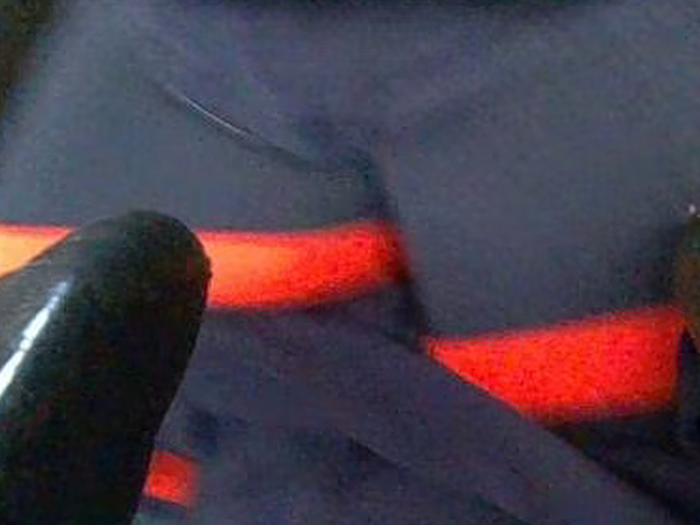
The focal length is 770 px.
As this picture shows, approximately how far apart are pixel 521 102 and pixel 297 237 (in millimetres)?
42

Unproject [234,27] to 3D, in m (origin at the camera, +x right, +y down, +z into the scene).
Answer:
(-0.016, -0.034, 0.117)

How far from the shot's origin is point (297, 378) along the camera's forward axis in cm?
11.2

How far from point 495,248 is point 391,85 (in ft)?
0.089

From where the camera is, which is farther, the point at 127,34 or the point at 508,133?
the point at 127,34

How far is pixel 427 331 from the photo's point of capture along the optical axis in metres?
0.117

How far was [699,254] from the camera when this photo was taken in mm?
88

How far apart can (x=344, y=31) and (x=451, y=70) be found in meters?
0.016

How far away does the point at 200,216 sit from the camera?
131mm

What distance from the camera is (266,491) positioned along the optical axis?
0.396ft

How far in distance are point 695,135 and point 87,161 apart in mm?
101

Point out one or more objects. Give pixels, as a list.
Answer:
- red hanger [559, 357]

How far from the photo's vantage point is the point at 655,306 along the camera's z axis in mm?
110

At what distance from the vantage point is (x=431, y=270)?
0.115 metres

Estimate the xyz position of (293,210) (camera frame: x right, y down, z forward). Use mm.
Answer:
(-9, -8, 125)

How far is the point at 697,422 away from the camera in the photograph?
99mm

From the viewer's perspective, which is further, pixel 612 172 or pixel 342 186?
pixel 342 186
